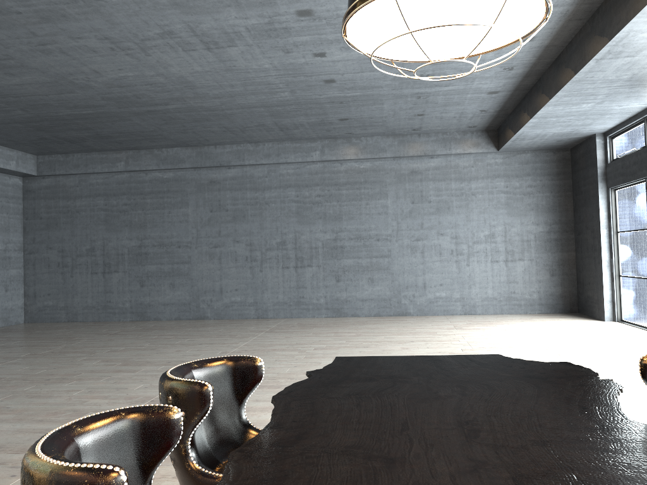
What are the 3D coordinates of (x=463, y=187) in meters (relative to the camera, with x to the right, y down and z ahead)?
(3.33, -1.16, 13.31)

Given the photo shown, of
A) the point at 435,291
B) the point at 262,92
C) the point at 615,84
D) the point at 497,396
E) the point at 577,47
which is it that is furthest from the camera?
the point at 435,291

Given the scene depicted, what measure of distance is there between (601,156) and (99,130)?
10482mm

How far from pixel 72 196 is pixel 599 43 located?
41.4 feet

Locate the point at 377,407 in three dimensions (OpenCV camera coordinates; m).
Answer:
(0.20, 0.63, 2.06)

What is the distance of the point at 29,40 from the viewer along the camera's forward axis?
7096 millimetres

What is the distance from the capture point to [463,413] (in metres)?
1.95

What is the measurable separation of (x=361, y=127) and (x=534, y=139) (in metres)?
3.68

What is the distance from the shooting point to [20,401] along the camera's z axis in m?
6.12

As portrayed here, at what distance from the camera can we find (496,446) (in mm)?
1603

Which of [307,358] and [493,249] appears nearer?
[307,358]

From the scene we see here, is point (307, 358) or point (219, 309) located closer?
point (307, 358)

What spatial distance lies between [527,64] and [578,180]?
491 cm

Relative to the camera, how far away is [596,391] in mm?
2182

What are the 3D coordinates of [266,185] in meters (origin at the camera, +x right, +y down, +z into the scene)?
(-1.42, -1.26, 13.91)

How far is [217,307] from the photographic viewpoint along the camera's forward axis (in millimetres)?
13970

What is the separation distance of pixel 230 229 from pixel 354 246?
3.14 meters

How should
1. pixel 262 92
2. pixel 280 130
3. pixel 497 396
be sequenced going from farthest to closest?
1. pixel 280 130
2. pixel 262 92
3. pixel 497 396

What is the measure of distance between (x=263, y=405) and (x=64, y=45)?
5.30 metres

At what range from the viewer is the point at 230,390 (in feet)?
7.17

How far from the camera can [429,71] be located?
877cm

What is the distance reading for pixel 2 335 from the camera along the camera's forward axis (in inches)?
476

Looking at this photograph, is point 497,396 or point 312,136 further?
point 312,136
